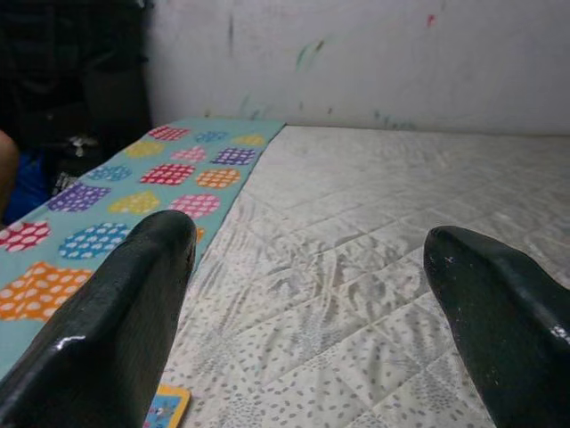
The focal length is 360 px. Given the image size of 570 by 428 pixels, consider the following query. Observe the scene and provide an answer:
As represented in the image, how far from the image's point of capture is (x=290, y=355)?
494 mm

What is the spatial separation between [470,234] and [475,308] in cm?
1.9

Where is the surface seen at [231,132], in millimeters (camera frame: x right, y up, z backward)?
(-210, 303, -1337)

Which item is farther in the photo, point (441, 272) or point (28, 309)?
point (28, 309)

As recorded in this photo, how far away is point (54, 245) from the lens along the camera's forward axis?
28.83 inches

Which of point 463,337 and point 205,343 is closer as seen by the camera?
point 463,337

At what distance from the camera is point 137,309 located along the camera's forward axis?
0.06 m

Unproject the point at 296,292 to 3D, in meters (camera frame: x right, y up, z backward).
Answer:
(0.014, -0.132, -0.603)

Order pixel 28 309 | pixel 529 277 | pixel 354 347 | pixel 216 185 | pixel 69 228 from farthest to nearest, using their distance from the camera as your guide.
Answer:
pixel 216 185, pixel 69 228, pixel 28 309, pixel 354 347, pixel 529 277

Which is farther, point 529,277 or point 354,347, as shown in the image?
point 354,347

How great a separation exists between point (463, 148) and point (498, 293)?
1.30 meters

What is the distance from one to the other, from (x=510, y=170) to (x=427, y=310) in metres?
0.71

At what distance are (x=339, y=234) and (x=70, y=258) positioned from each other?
53.3 cm

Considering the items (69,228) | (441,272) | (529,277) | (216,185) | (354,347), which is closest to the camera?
(529,277)

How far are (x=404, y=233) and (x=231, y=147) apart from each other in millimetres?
677

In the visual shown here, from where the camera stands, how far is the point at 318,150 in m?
1.20

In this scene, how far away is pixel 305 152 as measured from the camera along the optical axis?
3.892 feet

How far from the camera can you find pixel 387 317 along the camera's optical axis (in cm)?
54.9

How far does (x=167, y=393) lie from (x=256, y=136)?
1001 mm

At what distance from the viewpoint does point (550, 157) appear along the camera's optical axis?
1.14 meters

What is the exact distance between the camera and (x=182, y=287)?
0.09 m

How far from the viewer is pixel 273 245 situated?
2.378ft

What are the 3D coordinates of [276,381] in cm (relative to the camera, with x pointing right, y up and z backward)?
(-1.4, -21.3, -45.9)
